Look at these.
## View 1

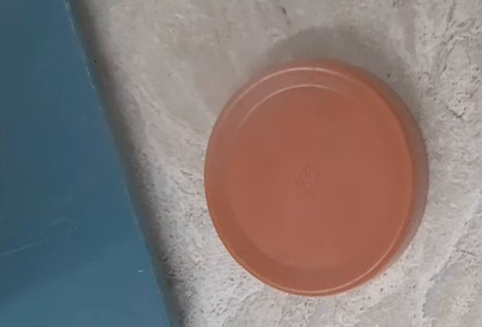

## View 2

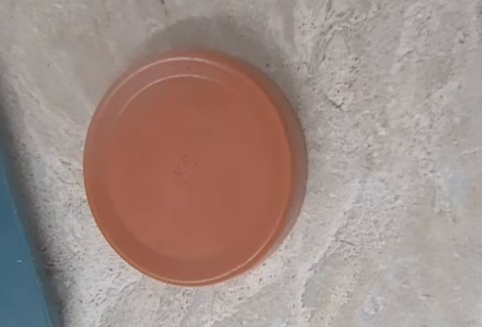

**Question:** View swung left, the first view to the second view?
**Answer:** no

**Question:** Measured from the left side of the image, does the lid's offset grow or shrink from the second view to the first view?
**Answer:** grow

